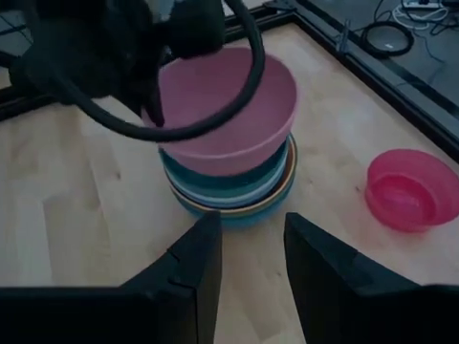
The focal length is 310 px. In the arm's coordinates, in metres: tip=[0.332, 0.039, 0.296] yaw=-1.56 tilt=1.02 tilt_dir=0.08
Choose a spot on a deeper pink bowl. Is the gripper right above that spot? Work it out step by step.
Deeper pink bowl: pixel (415, 190)
Going straight down, the gripper lands: below the image
Offset right in the image ~ 0.240 m
Offset up in the image ~ 0.200 m
Image right, in the arm's axes = (cos(yaw), sin(yaw)) = (cos(-1.56), sin(-1.56)) = (0.011, -1.000)
Image up, in the arm's axes = (-sin(yaw), cos(yaw)) = (1.000, 0.011)
Move = offset right * image right + offset up * image up = 0.240 * (0.011, -1.000) + 0.200 * (1.000, 0.011) = (0.203, -0.238) m
Goal = tip + move = (0.332, 0.039) + (0.203, -0.238) = (0.535, -0.199) m
Length of the move = sqrt(0.203**2 + (-0.238)**2) = 0.313 m
Lined up (within 0.02 m)? 0.313 >= 0.02, so no
